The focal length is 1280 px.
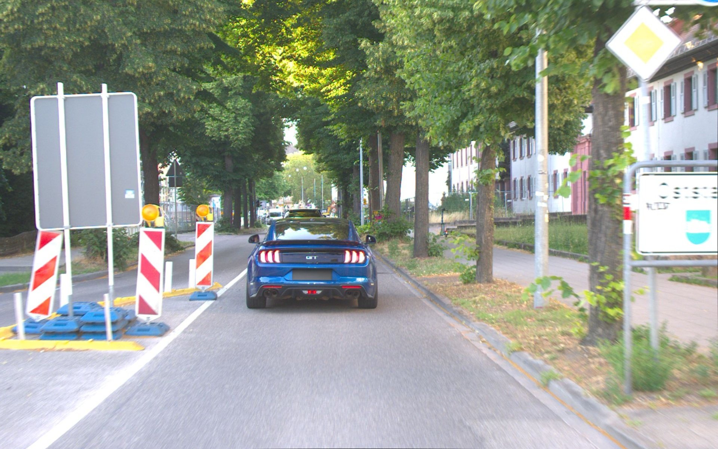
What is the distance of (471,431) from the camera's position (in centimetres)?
887

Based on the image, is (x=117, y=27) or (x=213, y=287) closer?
(x=213, y=287)

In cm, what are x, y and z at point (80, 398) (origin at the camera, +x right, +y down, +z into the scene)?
(-221, 142, 1026)

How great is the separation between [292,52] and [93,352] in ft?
118

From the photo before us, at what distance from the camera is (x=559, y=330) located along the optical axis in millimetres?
14498

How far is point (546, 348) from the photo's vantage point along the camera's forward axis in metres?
12.6

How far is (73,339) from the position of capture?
1466 centimetres

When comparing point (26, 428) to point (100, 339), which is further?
point (100, 339)

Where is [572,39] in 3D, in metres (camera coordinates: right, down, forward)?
(1.76, -1.46, 10.47)

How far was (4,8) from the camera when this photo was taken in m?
32.5

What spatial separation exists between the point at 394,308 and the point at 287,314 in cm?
190

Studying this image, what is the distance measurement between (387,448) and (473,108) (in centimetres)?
1354

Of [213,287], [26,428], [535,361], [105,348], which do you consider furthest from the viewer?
[213,287]

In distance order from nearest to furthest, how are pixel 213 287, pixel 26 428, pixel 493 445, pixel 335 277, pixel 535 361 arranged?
pixel 493 445 < pixel 26 428 < pixel 535 361 < pixel 335 277 < pixel 213 287

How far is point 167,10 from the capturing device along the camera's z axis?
108ft

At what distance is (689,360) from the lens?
37.1 feet

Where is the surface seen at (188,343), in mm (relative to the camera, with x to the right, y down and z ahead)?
(-1876, 1370, 14285)

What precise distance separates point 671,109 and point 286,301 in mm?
41136

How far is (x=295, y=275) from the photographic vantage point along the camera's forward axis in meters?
17.5

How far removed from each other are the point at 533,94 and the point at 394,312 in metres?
4.36

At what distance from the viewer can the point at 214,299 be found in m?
20.7

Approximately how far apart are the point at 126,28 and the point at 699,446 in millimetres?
25729

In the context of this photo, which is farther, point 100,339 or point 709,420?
point 100,339
